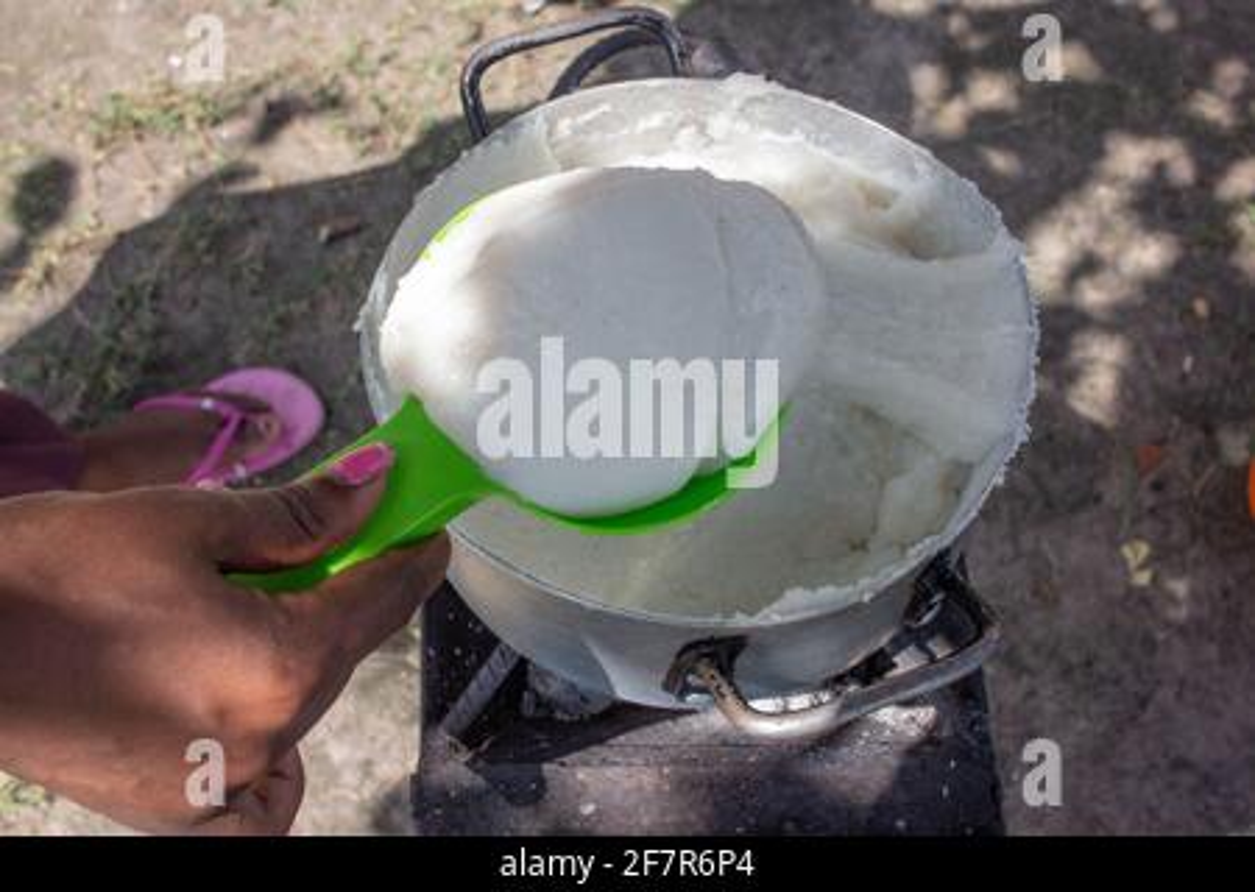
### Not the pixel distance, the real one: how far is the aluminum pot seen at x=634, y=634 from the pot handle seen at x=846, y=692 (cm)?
Around 10.6 cm.

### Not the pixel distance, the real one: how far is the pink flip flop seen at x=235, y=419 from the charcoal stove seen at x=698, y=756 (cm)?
Around 46.4 cm.

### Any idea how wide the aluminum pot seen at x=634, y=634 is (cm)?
That'd be about 27.6 cm.

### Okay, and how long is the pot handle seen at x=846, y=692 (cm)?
My estimate is 13.6 cm.

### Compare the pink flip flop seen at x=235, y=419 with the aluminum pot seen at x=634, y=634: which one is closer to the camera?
It's the aluminum pot.

